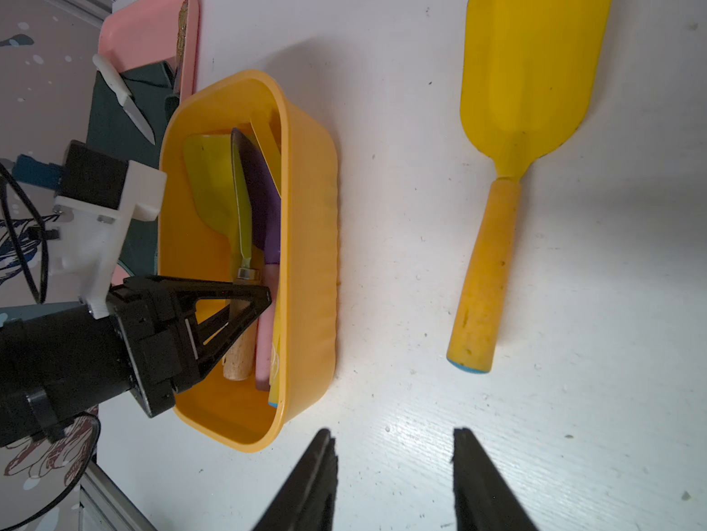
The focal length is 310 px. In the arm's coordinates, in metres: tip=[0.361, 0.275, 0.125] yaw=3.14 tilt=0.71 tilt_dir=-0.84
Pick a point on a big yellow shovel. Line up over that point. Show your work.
Big yellow shovel: at (532, 42)
Going straight down, the gripper lands at: (465, 377)
Offset right in the image ≈ 0.034 m
Offset up in the image ≈ 0.170 m
Image right, in the arm's axes = (cos(yaw), sin(yaw)) = (cos(3.14), sin(3.14)) = (-1.000, 0.002)
Image up, in the arm's axes = (-sin(yaw), cos(yaw)) = (-0.002, -1.000)
Move = offset right × image right + offset up × image up = 0.034 × (-1.000, 0.002) + 0.170 × (-0.002, -1.000) = (-0.034, -0.170) m
Goal = tip + move = (0.361, 0.275) + (-0.034, -0.170) = (0.327, 0.105) m
Distance to move = √((-0.034)² + (-0.170)²) = 0.173 m
Lined up before moving (within 0.02 m)? 0.173 ≥ 0.02, so no
